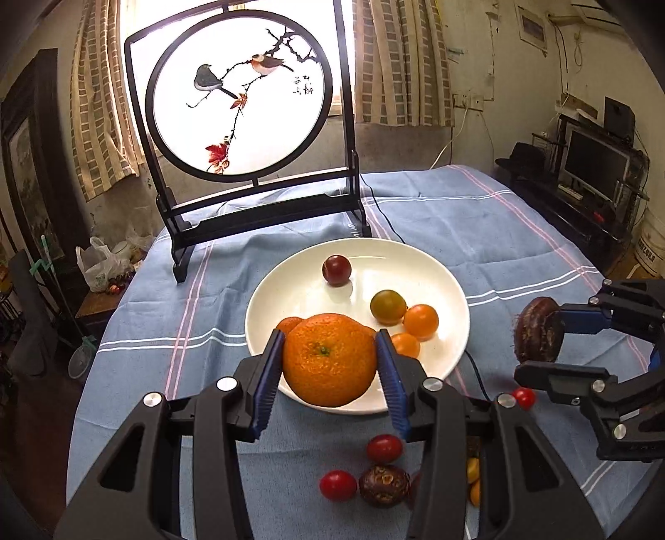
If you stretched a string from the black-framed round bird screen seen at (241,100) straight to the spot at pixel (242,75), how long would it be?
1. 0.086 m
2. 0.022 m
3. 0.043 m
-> 3
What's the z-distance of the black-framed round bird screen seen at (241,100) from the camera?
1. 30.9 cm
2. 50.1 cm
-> 1
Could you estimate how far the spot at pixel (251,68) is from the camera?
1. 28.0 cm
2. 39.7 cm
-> 1
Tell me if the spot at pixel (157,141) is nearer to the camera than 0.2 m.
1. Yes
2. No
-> 2
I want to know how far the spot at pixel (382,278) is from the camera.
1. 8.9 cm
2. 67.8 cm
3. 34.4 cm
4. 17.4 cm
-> 3
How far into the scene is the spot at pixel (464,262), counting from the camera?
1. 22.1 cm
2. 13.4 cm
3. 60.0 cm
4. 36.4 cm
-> 4
